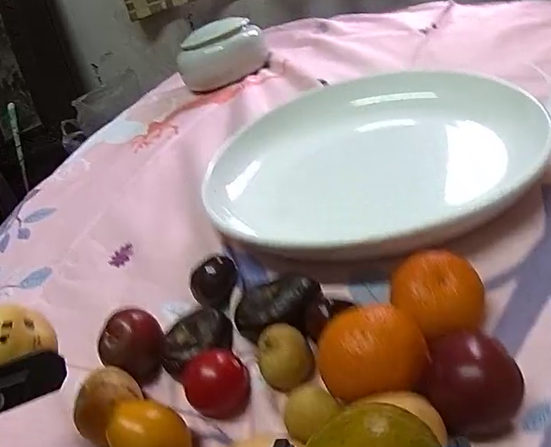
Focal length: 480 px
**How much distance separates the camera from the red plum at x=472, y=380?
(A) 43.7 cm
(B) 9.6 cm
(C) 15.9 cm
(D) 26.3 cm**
C

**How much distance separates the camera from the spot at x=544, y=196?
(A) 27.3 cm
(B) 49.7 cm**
A

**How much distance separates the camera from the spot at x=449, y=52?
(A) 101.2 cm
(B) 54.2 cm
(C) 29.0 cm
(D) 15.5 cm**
B

